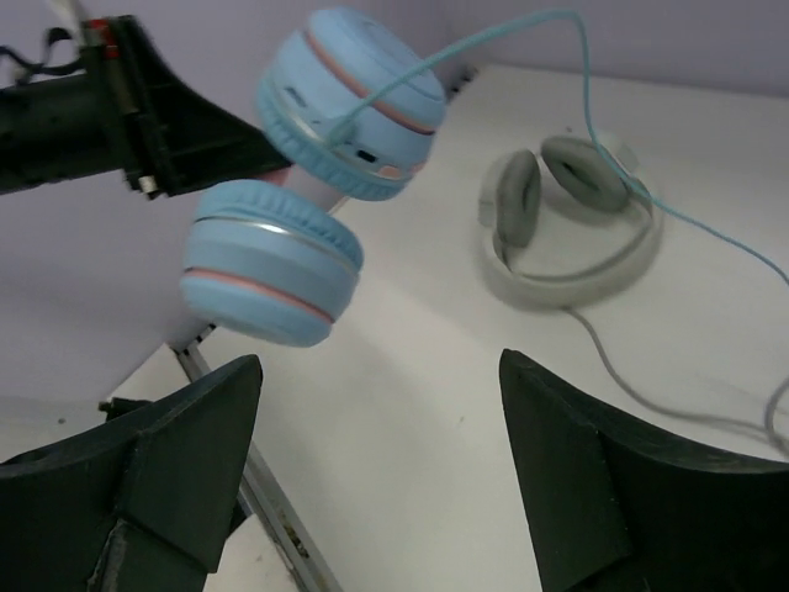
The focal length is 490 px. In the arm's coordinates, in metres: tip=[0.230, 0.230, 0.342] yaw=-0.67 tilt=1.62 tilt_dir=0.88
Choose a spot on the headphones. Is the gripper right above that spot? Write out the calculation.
Headphones: pixel (511, 197)
Spot straight below the gripper: (573, 588)
Error right in the image ≈ 0.038 m (as if seen from straight overhead; perspective puts the point's pixel left of the landing spot)
Error up in the image ≈ 0.342 m
Image right, in the arm's axes = (cos(yaw), sin(yaw)) = (cos(-0.67), sin(-0.67)) = (0.784, -0.621)
Image up, in the arm's axes = (-sin(yaw), cos(yaw)) = (0.621, 0.784)
Move = error right × image right + error up × image up = 0.038 × (0.784, -0.621) + 0.342 × (0.621, 0.784) = (0.242, 0.245) m
Target = tip + move = (0.230, 0.230) + (0.242, 0.245) = (0.472, 0.475) m
Distance to move = √(0.242² + 0.245²) = 0.344 m
Lined up (within 0.02 m)? 0.344 ≥ 0.02, so no
